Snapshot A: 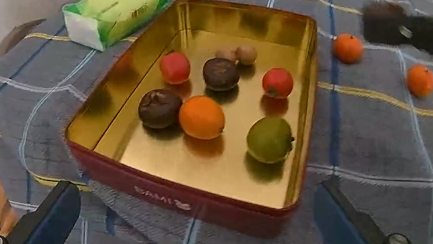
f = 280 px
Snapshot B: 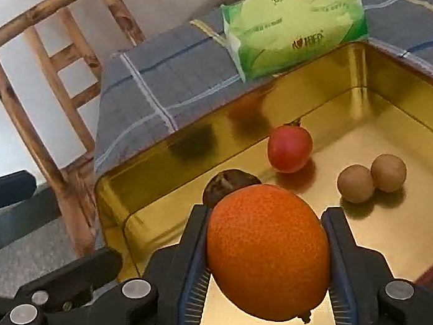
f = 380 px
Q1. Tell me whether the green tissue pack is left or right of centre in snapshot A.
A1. left

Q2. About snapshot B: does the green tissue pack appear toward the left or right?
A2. right

